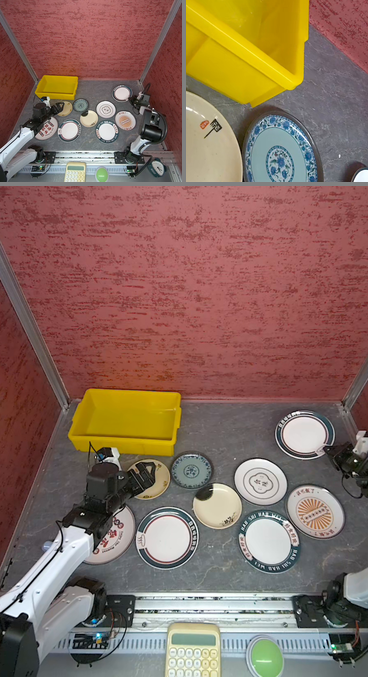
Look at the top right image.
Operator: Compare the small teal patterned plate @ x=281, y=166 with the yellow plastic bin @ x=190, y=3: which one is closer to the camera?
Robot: yellow plastic bin
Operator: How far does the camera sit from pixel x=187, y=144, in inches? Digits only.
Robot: 9.0
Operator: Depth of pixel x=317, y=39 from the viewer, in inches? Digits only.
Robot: 21.3
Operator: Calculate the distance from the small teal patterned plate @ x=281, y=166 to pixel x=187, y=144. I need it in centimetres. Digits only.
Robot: 14.1
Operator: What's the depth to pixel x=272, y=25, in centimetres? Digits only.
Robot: 35.6
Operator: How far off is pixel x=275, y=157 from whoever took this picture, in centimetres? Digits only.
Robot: 31.3
